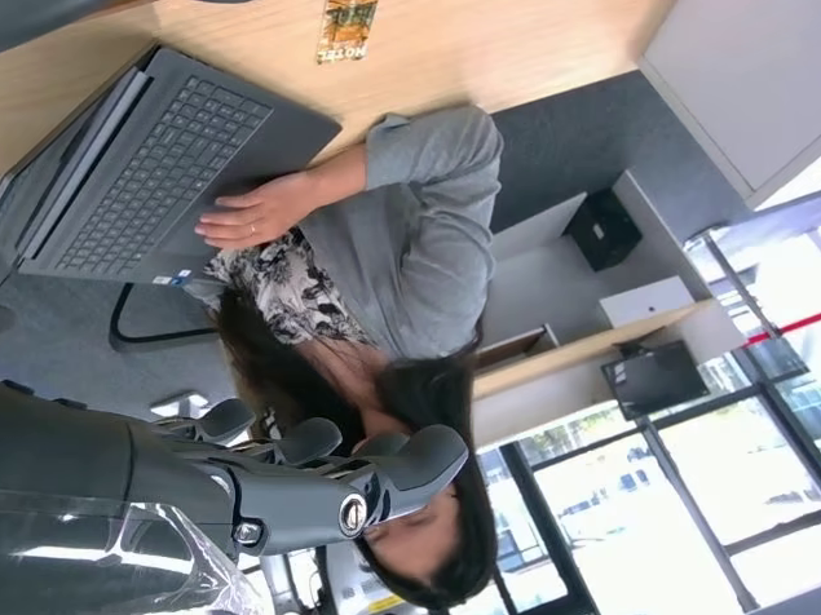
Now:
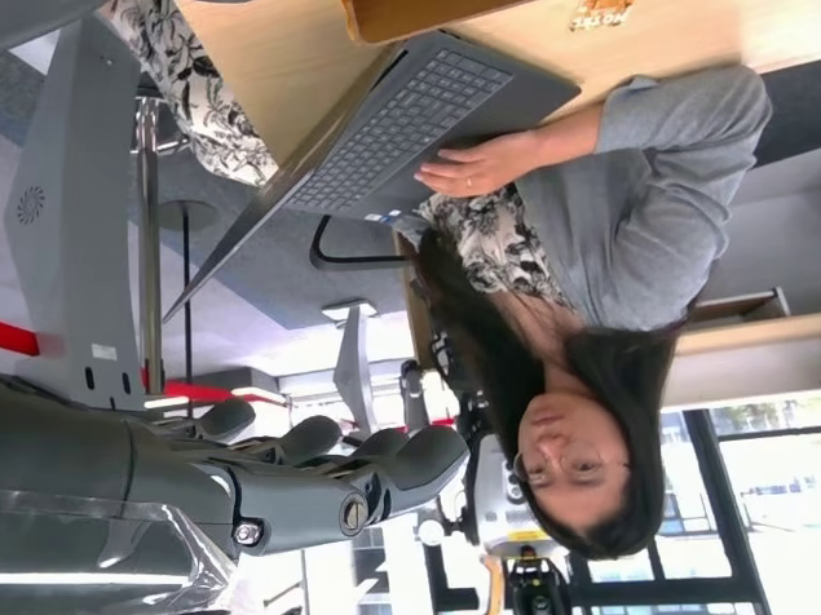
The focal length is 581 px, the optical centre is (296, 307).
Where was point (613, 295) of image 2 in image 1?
[409, 324]
